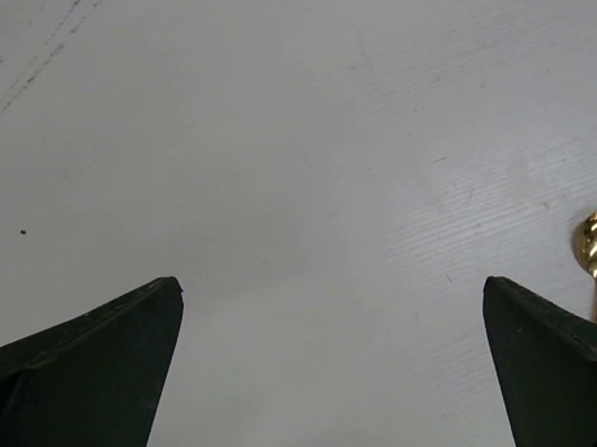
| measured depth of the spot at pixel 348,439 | 13 in |
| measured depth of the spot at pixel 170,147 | 16 in |
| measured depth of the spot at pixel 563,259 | 13 in |
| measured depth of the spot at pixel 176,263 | 15 in |
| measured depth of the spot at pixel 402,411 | 13 in |
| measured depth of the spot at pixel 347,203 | 15 in |
